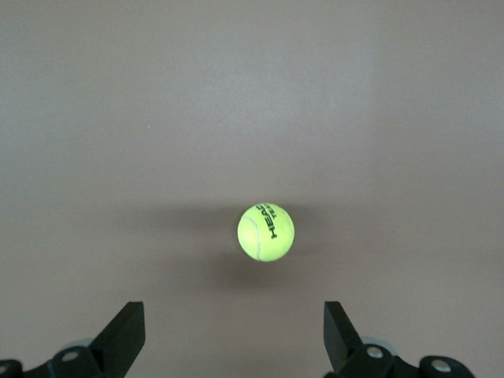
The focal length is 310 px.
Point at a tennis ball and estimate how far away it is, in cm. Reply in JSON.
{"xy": [264, 226], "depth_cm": 32.8}
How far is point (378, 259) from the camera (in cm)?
39.5
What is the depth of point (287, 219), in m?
0.342
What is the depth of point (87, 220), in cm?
38.0
